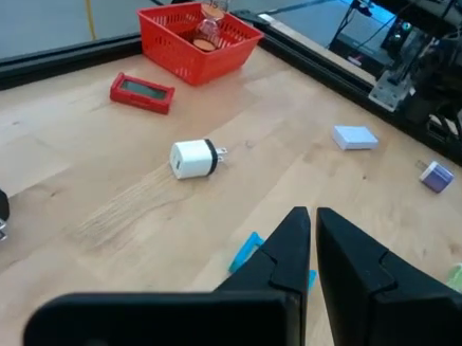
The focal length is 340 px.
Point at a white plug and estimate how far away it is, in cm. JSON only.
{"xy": [196, 157], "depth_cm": 30.6}
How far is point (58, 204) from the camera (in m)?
0.252
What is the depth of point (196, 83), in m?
0.435
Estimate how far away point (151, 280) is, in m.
0.237
